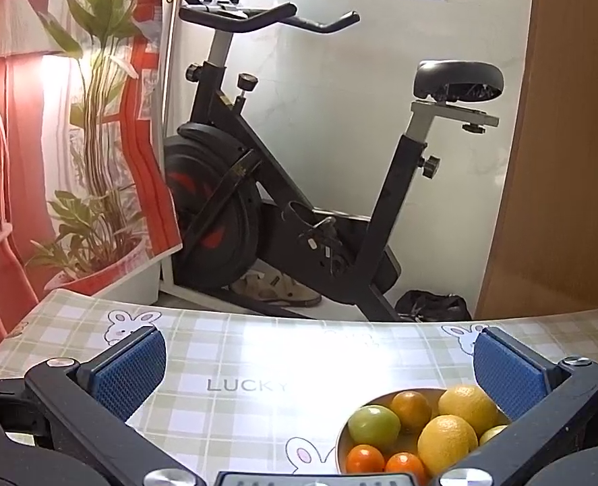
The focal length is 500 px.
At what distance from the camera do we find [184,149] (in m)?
1.352

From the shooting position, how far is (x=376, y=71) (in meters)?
1.352

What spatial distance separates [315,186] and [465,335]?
39.45 inches

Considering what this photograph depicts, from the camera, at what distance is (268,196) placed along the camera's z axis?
1.363m

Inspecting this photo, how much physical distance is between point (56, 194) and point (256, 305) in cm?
67.1

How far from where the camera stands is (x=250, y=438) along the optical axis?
0.461m

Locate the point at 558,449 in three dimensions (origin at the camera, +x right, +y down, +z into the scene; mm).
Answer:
(42, 34, 70)

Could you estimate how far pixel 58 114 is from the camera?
978mm

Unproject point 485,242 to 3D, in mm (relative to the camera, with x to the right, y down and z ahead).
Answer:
(542, 3, 1406)

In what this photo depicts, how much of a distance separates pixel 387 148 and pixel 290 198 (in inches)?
14.46

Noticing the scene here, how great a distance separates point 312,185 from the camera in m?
1.582

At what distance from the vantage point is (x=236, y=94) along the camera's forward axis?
1287 millimetres

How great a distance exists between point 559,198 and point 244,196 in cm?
82.4

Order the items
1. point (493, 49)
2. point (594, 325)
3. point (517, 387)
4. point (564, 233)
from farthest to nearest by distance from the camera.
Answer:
point (493, 49)
point (564, 233)
point (594, 325)
point (517, 387)

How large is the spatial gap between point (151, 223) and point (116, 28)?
51.4 cm

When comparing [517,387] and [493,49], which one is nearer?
[517,387]

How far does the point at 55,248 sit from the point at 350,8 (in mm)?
992

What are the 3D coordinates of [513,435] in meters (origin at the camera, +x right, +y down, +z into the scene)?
(0.033, 0.031, 0.071)

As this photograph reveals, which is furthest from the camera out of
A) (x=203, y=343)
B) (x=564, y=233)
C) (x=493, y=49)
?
(x=493, y=49)

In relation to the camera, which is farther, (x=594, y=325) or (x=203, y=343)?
(x=594, y=325)

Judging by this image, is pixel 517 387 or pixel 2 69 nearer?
pixel 517 387

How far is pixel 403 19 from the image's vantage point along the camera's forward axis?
4.111ft

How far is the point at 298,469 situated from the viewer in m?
0.428
